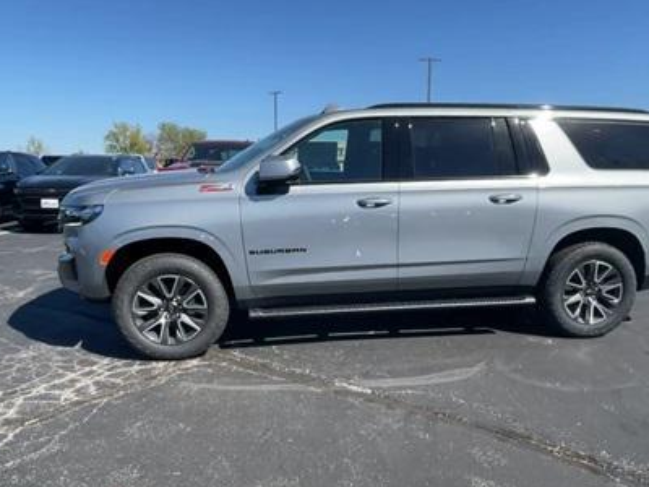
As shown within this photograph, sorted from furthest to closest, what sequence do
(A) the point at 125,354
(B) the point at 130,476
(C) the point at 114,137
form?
(C) the point at 114,137
(A) the point at 125,354
(B) the point at 130,476

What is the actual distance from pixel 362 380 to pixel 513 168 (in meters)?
2.25

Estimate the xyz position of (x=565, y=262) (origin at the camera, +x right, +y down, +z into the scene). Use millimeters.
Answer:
(2147, 170, 4379)

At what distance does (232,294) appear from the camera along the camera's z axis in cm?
429

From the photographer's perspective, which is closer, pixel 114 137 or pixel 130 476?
pixel 130 476

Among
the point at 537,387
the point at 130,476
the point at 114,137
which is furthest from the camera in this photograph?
the point at 114,137

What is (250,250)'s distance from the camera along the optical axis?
3967 mm

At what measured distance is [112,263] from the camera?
403cm

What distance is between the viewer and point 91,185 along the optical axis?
4318 millimetres

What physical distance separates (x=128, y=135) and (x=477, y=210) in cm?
7285

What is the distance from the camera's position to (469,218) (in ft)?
13.6

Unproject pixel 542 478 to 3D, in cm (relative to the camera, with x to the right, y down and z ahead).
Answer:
(111, 119, 244)

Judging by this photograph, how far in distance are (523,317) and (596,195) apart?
1415mm

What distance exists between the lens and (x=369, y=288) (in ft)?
13.6

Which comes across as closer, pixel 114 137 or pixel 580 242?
pixel 580 242

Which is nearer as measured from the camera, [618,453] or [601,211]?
[618,453]

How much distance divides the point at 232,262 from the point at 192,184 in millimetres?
687

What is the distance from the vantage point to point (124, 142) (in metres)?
69.8

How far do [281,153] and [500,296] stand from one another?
2.29 m

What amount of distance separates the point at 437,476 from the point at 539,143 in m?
3.07

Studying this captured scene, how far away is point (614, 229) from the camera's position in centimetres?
450

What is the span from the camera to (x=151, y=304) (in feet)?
13.1

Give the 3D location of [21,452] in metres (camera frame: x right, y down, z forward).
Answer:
(-1.66, 1.15, 2.71)
